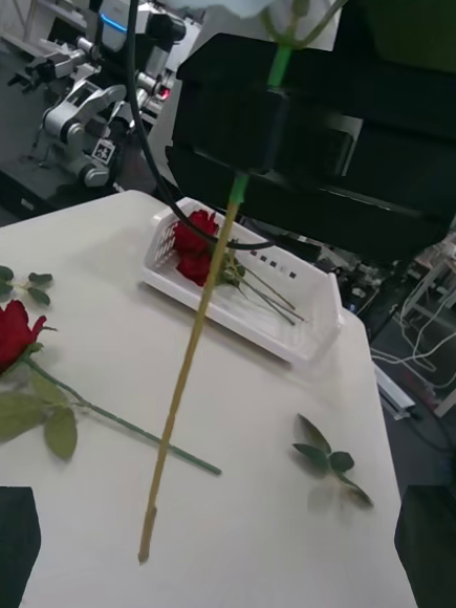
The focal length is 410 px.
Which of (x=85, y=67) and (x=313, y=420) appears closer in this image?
(x=313, y=420)

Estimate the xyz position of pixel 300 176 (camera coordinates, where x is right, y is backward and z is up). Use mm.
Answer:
(26, -145, 45)

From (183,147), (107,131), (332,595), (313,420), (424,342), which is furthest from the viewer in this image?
(424,342)

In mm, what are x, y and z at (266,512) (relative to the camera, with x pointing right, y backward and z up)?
(42, -450, -226)

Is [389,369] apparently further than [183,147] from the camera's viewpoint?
Yes

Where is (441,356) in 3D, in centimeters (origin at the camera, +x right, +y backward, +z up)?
(171.4, -331.9, -42.4)

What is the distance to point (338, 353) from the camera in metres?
0.869

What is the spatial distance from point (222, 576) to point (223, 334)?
39.1 cm

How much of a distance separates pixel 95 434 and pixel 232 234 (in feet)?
1.895

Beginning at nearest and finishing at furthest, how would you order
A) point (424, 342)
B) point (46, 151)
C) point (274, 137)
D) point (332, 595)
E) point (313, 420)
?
point (274, 137), point (332, 595), point (313, 420), point (46, 151), point (424, 342)

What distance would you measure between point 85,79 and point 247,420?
2.192 m

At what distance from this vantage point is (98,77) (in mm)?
2140

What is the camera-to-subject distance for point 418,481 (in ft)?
6.465

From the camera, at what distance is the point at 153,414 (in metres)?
0.486

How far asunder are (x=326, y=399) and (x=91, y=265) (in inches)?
17.95

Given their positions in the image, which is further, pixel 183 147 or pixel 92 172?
pixel 92 172

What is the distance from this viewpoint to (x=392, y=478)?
1.998 feet

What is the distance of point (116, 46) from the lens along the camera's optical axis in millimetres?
1991

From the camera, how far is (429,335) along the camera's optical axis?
3.600 m

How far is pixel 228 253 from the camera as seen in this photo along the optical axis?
81.6 cm

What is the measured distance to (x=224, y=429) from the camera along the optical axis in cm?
52.4

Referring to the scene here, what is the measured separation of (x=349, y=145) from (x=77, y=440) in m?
0.379

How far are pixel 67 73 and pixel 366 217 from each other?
2471mm
